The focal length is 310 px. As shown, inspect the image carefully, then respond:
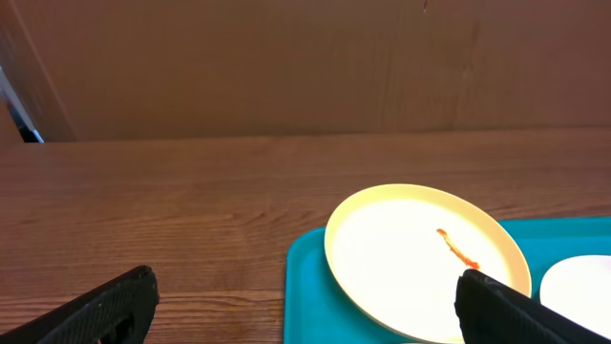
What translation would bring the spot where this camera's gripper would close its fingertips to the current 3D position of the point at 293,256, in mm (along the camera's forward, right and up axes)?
(219, -13, -51)

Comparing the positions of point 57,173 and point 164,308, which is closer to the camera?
point 164,308

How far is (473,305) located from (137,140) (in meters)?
0.66

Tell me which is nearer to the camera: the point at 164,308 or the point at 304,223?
the point at 164,308

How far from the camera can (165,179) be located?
0.48 meters

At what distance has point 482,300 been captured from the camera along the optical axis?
8.2cm

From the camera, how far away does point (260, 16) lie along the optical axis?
1.695 ft

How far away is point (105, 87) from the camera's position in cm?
57.5

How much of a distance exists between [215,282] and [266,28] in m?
0.42

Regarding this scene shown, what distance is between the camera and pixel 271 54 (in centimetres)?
55.0

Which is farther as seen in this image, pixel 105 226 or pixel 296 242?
pixel 105 226

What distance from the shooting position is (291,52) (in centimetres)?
54.8

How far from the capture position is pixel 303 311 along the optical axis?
0.886ft

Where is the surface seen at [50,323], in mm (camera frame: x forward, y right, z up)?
(60, -50, -29)

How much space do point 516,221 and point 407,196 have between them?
12.5 centimetres

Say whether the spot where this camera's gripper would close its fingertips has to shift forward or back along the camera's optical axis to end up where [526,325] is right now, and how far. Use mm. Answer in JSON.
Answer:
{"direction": "back", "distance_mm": 29}

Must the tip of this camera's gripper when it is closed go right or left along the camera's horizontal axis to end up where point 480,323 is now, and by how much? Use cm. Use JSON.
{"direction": "right", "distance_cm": 4.8}

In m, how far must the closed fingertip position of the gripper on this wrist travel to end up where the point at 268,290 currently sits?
0.22

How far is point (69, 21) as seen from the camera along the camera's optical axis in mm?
514

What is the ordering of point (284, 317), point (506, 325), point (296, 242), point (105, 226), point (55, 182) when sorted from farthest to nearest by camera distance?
1. point (55, 182)
2. point (105, 226)
3. point (296, 242)
4. point (284, 317)
5. point (506, 325)

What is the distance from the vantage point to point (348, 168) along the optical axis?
1.643 ft

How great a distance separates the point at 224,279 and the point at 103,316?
9.89 inches

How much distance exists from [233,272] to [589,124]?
766 millimetres

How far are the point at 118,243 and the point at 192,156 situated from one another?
0.731ft

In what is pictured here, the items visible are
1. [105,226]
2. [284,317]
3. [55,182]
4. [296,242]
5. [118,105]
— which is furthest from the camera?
[118,105]

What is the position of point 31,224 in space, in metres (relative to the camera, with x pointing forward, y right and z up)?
(0.390, -0.350, -0.065)

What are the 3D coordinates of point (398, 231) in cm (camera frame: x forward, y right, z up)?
(34.1, 10.0, -6.4)
